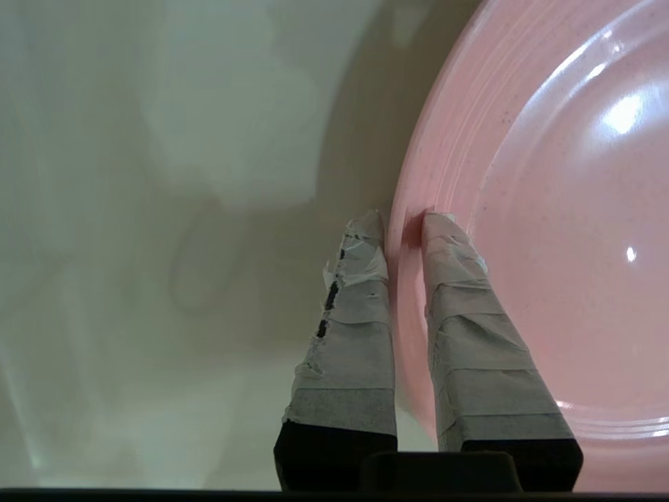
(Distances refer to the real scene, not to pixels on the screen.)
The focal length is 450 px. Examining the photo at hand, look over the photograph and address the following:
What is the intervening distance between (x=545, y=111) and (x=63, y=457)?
25.6cm

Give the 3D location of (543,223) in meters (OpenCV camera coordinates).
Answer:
(0.077, -0.010, 0.162)

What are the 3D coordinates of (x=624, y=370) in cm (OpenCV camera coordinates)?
(12.0, 5.0, 17.8)

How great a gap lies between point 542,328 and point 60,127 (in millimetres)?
177

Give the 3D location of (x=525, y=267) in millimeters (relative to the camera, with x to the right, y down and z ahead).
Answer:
(72, 6, 166)

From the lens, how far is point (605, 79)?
14.7cm

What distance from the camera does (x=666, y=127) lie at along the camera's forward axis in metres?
0.15

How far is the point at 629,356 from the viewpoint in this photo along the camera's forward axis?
177 millimetres

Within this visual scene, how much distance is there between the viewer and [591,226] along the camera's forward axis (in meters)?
0.16

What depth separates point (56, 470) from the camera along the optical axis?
222mm

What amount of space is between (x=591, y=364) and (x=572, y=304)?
0.03m

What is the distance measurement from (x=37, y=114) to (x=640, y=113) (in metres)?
0.20

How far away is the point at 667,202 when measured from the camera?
161 millimetres

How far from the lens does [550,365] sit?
0.574 feet

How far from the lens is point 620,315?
173 mm

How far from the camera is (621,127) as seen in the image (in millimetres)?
155
